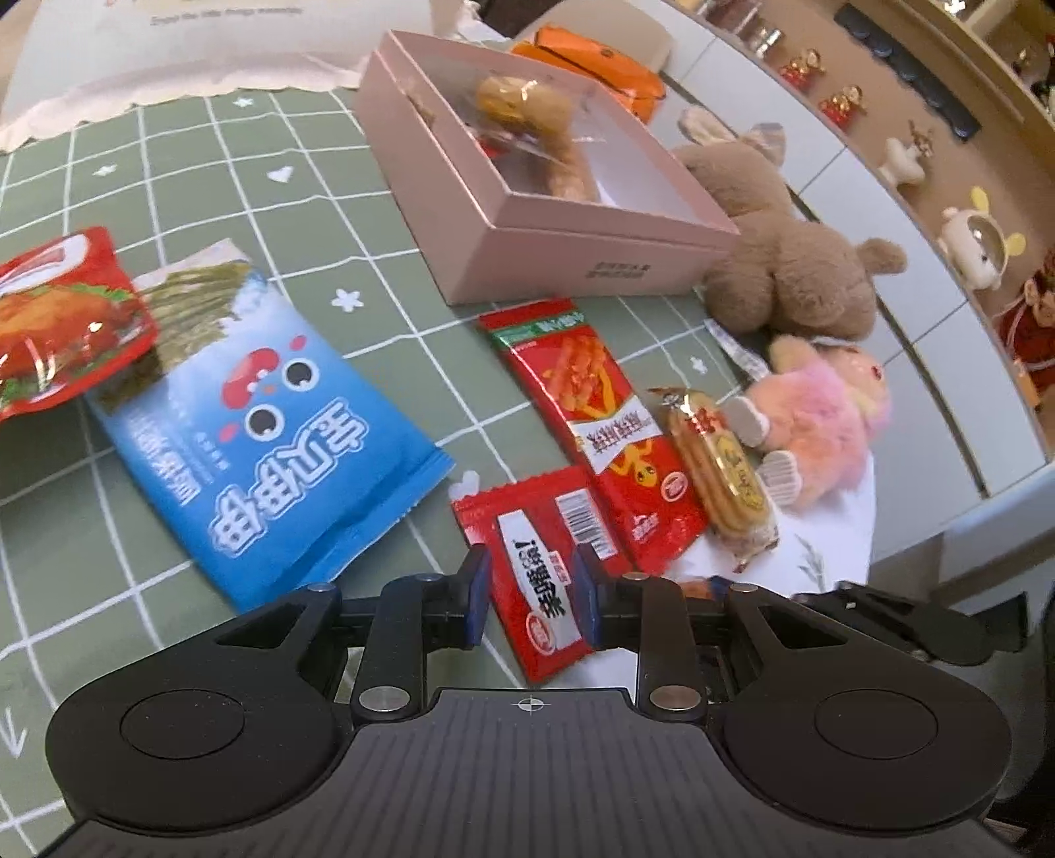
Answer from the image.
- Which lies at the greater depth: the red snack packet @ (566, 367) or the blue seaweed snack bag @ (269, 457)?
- The red snack packet
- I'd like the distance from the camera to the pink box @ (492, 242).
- 19.9 cm
